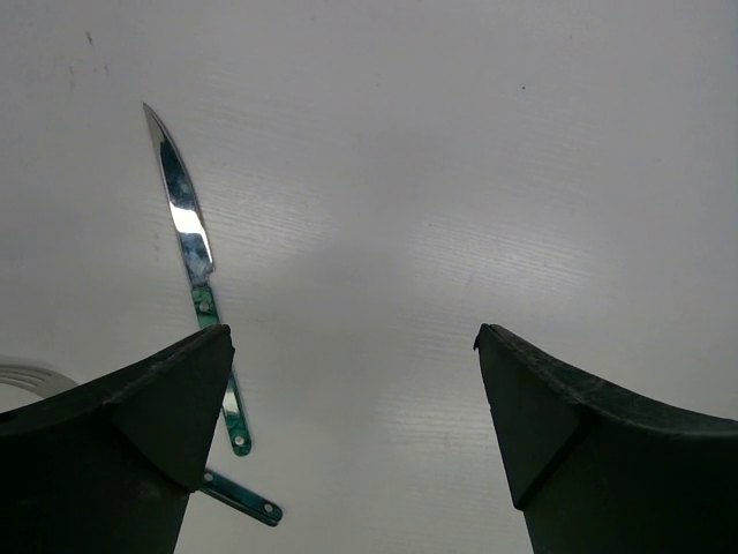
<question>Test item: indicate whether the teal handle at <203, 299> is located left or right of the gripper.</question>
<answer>Should be left.</answer>
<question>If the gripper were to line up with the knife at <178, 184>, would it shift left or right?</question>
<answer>My answer: left.</answer>
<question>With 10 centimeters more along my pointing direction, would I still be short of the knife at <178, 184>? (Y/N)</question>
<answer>Y.</answer>
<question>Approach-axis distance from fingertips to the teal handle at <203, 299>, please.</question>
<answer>That'd be 9.6 centimeters.</answer>
